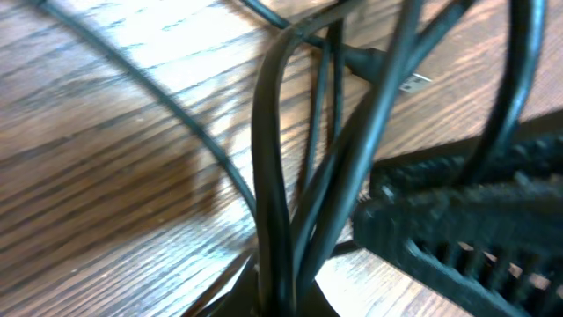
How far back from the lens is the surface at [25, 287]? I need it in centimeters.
9.3
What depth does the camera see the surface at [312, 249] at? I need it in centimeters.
7.2
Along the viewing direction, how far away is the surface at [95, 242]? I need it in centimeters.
9.9
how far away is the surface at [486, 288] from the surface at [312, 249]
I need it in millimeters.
42
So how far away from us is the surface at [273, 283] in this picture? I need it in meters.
0.064
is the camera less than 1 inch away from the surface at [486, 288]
No.
